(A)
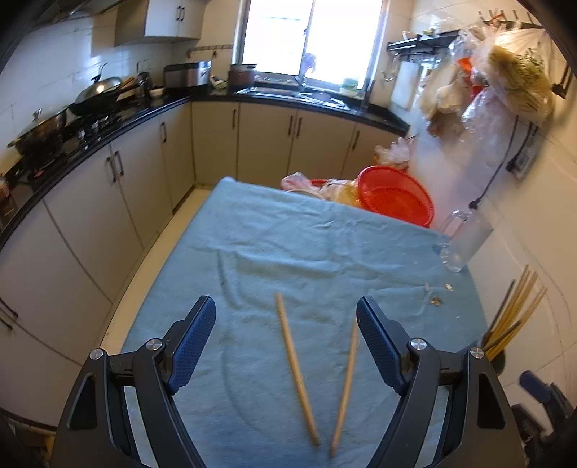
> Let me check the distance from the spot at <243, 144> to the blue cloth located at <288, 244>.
About 1199 mm.
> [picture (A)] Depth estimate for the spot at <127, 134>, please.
About 733 mm.
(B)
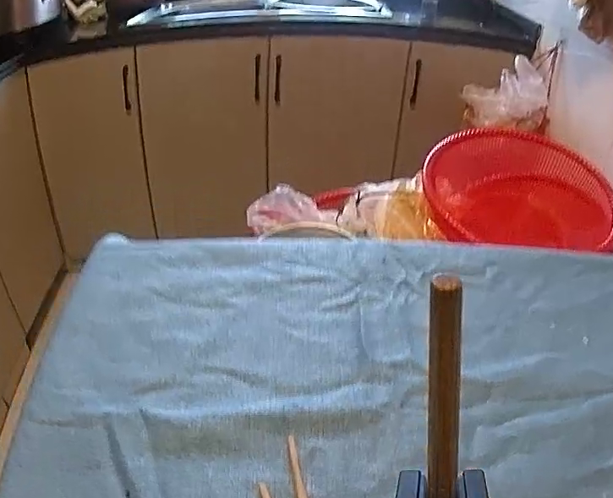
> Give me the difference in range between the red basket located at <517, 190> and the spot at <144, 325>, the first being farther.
About 473 mm.
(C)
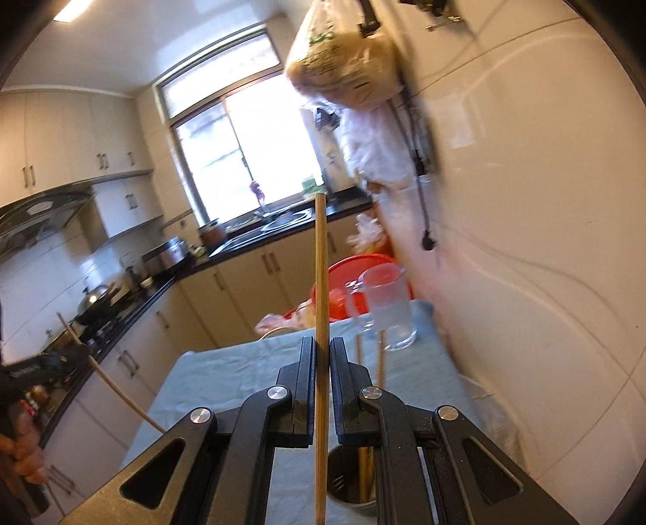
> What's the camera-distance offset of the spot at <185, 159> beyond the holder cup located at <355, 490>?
About 1596 mm.
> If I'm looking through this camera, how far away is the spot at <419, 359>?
About 405 mm.
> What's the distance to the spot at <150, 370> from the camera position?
About 1094 mm.
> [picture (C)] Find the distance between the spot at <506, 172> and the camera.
About 228 mm.
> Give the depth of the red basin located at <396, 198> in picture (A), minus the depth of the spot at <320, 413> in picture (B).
516 mm.
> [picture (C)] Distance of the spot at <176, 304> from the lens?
About 1503 mm.
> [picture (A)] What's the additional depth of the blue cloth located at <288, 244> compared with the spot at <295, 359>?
About 149 mm.
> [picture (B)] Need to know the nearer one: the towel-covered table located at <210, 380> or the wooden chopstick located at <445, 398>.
The wooden chopstick.
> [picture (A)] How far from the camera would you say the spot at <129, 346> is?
About 231 mm.
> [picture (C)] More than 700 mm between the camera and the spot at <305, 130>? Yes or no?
Yes.
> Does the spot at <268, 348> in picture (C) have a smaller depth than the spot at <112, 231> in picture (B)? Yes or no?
Yes.
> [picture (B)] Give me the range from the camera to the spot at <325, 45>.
About 1300 mm.
